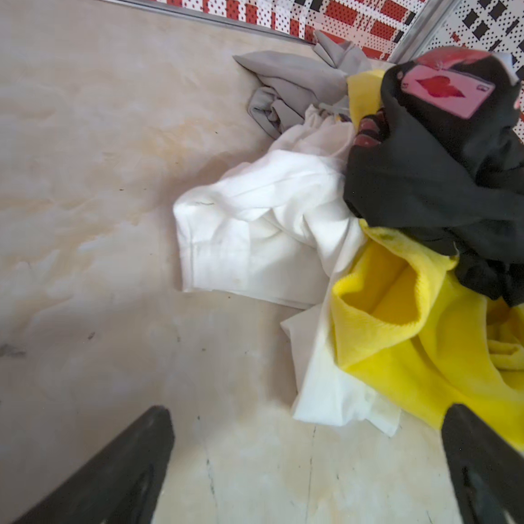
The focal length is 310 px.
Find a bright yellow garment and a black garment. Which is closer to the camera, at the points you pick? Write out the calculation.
Bright yellow garment: pixel (438, 345), depth ≈ 20.4 cm
Black garment: pixel (450, 181), depth ≈ 17.4 cm
Compare the depths: 17.4 < 20.4
Closer to the camera: black garment
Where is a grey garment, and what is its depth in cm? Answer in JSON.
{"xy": [305, 81], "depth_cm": 32.8}
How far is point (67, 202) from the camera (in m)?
0.19
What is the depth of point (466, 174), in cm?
18.0
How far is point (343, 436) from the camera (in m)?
0.20
